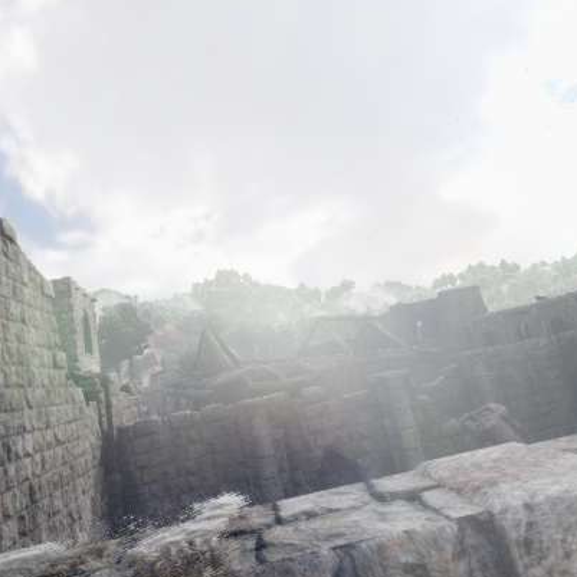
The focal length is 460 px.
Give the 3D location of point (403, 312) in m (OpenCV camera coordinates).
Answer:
(10.80, 2.25, 45.32)

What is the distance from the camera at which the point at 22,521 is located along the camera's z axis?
29.0 feet

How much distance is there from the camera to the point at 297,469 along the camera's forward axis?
1528 cm

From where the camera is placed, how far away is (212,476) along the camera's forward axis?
14968mm

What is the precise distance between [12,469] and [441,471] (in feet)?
30.6

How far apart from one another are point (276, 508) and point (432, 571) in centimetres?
79

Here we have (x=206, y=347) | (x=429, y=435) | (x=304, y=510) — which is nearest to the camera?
(x=304, y=510)

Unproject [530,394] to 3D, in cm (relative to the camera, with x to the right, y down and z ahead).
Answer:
(1059, 466, 2167)

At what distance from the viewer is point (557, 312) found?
27067 mm

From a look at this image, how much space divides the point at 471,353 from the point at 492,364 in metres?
1.35

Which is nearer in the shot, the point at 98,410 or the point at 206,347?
the point at 98,410

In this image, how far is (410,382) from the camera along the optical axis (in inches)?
627

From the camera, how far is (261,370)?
2931cm

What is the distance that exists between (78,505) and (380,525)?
1247 cm

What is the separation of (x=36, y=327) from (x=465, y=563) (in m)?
11.4

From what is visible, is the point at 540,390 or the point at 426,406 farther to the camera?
the point at 540,390

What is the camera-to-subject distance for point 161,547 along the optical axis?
1632 millimetres

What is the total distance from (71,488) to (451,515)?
12228mm

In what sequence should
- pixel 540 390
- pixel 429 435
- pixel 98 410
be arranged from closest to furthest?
pixel 98 410, pixel 429 435, pixel 540 390

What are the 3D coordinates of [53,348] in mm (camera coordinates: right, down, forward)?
(-6198, 1584, 11741)

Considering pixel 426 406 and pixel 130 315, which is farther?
pixel 130 315

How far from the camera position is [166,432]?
15.1m

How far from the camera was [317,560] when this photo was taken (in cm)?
163
